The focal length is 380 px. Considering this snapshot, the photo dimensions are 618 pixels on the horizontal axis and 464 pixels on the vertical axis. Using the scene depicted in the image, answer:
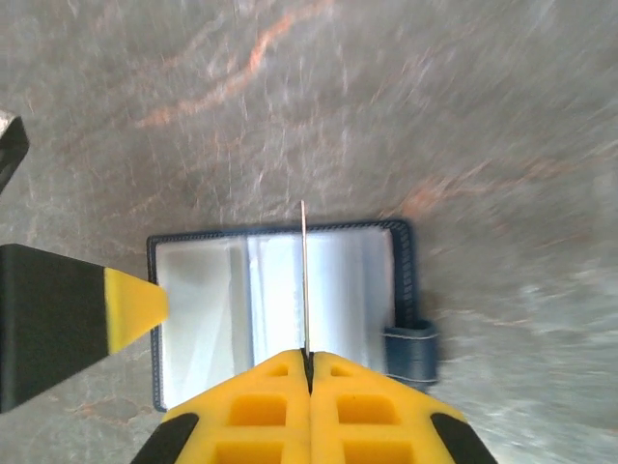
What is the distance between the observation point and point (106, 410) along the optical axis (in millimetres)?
255

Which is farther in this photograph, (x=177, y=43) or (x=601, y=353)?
(x=177, y=43)

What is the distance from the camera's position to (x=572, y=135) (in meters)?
0.130

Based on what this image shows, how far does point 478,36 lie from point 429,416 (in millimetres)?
140

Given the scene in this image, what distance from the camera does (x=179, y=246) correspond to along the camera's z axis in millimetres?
214

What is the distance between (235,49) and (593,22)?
6.17 inches

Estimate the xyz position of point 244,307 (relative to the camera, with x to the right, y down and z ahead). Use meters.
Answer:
(-0.033, 0.038, 0.184)

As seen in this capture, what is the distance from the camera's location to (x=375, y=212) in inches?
6.44

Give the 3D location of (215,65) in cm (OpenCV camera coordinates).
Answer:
(-5.3, -9.0, 20.6)

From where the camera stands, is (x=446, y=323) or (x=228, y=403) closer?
(x=228, y=403)

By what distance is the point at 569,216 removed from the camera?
130 mm

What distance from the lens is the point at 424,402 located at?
0.217 feet

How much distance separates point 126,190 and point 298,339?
154 millimetres

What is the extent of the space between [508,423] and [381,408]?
100mm

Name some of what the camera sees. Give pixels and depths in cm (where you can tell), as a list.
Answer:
- holder (198, 309): 20.0 cm
- thin credit card (304, 280)

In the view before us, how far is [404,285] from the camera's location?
0.506ft

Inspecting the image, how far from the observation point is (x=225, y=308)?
190mm

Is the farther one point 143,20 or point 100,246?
point 100,246
